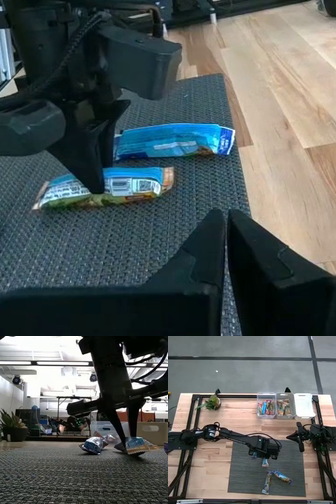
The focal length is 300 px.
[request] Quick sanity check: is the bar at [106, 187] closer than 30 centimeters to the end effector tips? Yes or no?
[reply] Yes
